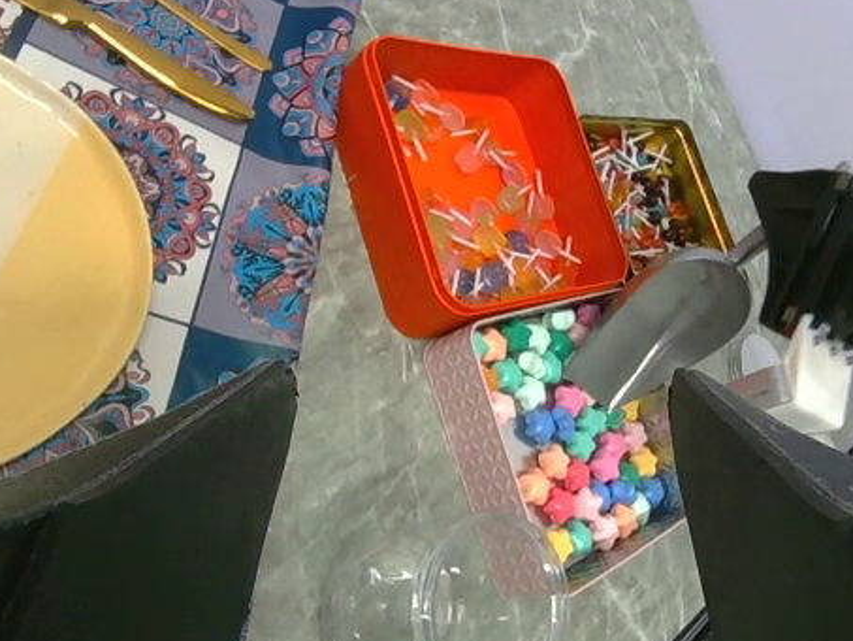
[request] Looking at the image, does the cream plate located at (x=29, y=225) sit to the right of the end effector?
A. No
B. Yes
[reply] A
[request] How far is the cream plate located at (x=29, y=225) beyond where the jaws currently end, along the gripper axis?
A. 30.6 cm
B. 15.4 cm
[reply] B
